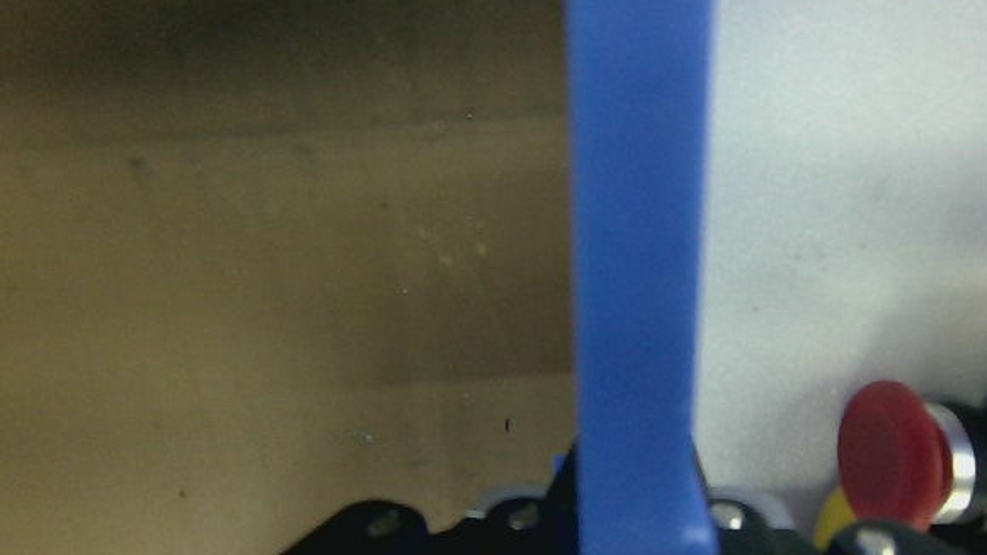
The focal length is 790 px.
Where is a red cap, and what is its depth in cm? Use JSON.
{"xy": [894, 452], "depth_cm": 28.5}
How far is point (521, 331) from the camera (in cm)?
31.1
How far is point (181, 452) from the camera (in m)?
0.32
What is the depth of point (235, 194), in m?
0.29
